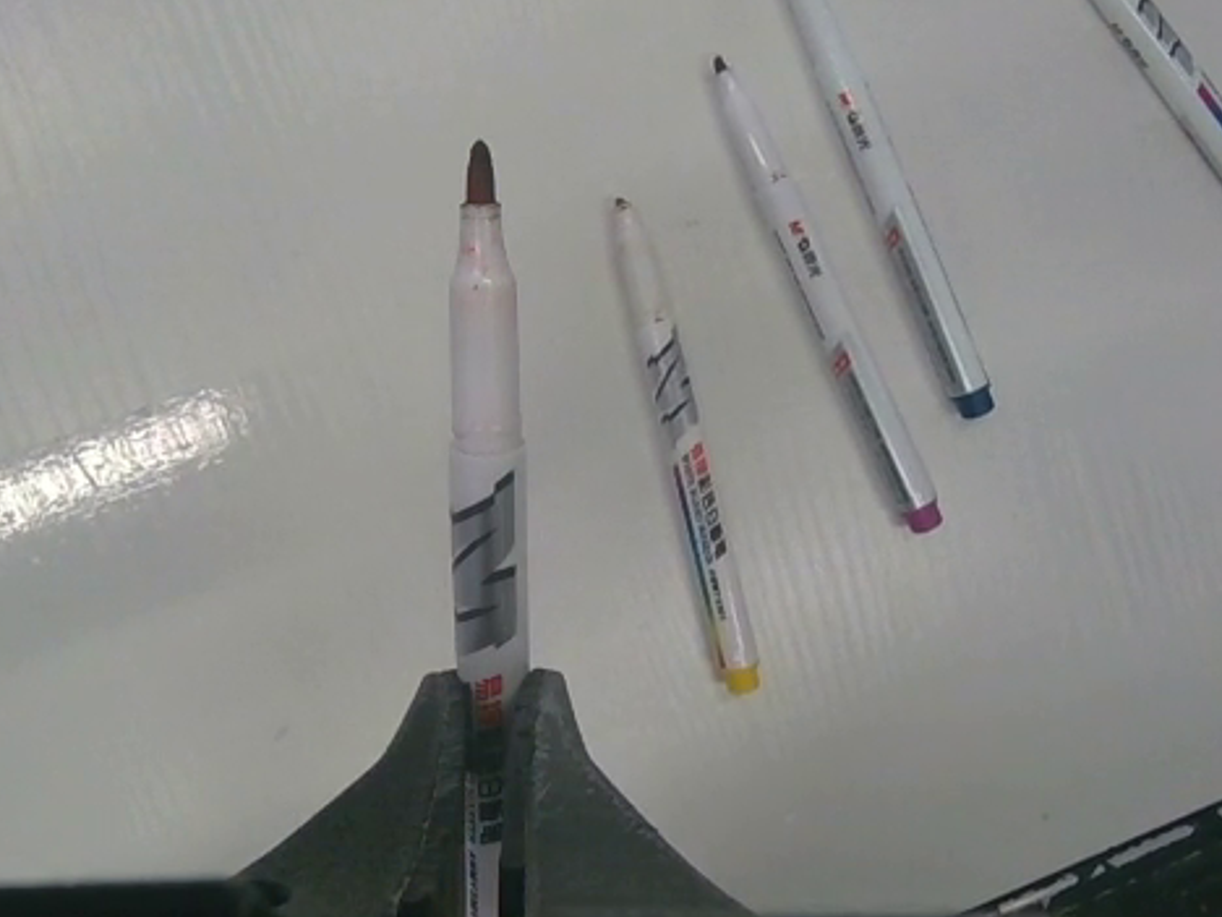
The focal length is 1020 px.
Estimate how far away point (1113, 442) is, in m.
0.281
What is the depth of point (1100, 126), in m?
0.267
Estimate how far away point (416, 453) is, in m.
0.251
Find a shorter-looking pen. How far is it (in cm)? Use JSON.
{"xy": [638, 270], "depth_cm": 25.0}
